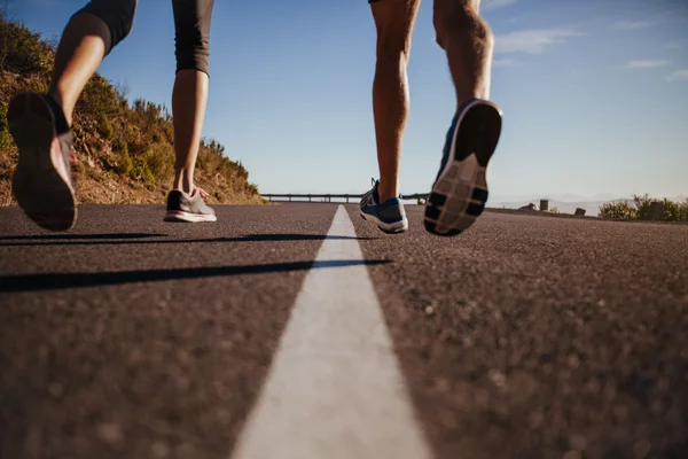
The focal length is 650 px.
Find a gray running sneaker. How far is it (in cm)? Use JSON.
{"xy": [43, 161], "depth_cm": 117.2}
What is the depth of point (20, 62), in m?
1.661
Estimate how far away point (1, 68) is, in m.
1.629
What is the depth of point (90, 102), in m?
1.713
